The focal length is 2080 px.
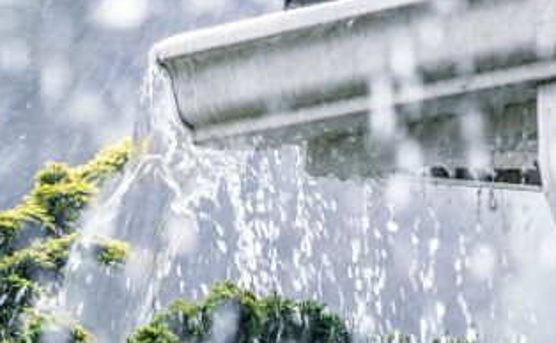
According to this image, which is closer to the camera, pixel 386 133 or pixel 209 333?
pixel 386 133

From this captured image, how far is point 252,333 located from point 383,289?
37.8 ft

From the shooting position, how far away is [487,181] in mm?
4993

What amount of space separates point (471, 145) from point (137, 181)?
1.86 m

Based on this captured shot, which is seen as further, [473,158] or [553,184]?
[473,158]

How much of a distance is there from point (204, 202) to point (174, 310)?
10714 mm

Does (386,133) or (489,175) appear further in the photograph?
(489,175)

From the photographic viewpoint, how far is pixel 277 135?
4.00 meters

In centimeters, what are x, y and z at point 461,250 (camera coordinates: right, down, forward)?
(146, 63, 1654)

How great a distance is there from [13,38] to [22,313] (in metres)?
11.6

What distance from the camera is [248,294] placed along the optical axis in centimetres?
635

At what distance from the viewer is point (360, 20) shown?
146 inches

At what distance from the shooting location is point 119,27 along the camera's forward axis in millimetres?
19018

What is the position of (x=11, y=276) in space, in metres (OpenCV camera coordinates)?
(-0.93, 0.37, 7.23)

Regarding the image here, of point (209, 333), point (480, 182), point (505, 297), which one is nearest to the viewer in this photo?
point (480, 182)

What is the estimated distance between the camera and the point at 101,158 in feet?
25.2

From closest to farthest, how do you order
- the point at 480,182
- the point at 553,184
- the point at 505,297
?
the point at 553,184, the point at 480,182, the point at 505,297

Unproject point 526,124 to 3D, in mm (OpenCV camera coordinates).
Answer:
(458, -86, 3828)

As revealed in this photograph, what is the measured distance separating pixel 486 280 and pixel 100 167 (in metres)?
11.4

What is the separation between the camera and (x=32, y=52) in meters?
18.5

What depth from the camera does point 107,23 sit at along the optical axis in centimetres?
1900

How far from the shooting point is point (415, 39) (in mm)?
3629

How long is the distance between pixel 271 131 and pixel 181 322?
2429 mm
